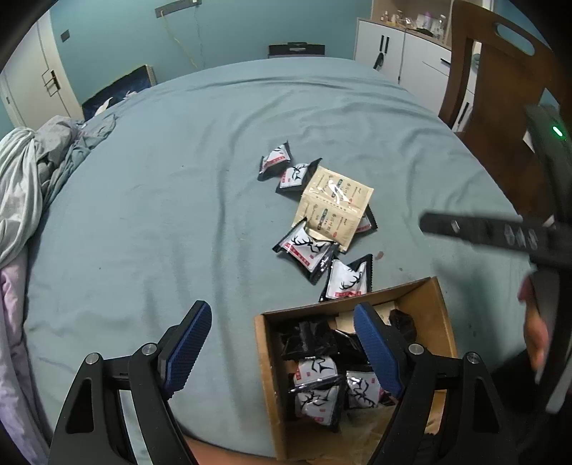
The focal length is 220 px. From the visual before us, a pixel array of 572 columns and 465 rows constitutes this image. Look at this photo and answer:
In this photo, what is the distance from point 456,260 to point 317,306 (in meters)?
0.237

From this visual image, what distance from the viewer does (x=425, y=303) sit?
192 millimetres

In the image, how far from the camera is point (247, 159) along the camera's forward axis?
356 mm

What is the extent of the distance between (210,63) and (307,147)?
60.53 inches

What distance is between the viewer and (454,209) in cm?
29.7

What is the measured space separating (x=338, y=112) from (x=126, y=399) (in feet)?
2.131

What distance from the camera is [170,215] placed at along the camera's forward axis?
0.304m

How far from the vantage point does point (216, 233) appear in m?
0.284

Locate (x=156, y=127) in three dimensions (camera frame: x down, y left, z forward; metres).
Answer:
(-0.311, 0.340, 0.455)

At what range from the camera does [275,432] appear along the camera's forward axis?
5.27 inches

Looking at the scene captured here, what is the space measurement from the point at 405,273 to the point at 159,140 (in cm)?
55.3

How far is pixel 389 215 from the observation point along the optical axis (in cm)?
29.1

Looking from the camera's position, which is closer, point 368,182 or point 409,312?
point 409,312

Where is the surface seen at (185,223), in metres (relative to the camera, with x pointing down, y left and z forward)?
(-0.031, 0.142, 0.295)

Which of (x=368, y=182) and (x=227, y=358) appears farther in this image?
(x=368, y=182)

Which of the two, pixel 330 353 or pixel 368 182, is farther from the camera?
pixel 368 182

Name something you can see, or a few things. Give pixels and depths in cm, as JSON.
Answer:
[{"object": "bed", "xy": [150, 200], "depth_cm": 32.2}, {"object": "tan sachet sheet", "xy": [333, 207], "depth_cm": 25.3}, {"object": "cardboard box", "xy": [266, 361], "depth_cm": 16.8}]

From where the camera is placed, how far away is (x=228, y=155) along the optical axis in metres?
0.364
